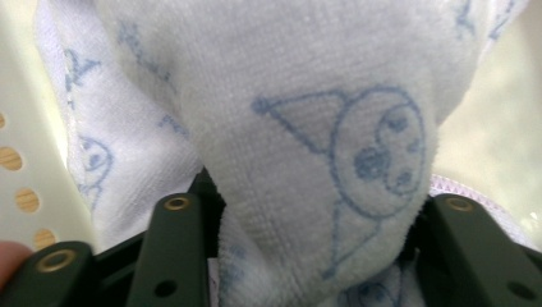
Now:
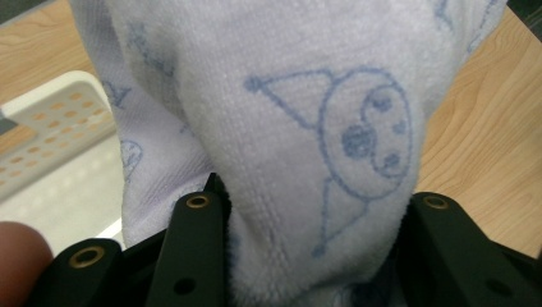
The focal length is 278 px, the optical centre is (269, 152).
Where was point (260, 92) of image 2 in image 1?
moved
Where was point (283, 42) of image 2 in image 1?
moved
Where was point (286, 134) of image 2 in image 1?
moved
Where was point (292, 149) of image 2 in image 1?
moved
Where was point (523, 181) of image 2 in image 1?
out of view
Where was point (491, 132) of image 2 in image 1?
out of view
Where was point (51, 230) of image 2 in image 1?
out of view
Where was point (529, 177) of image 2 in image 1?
out of view
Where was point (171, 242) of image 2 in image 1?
on the gripper
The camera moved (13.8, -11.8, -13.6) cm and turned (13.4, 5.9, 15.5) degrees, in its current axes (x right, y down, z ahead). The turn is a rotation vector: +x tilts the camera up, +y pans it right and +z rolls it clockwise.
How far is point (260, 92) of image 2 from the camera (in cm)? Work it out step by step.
Same point in image 1: it moved, so can't triangulate
Estimated depth ~ 5.6 cm
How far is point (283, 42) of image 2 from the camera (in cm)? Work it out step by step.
Same point in image 1: it moved, so can't triangulate
Estimated depth ~ 5.5 cm
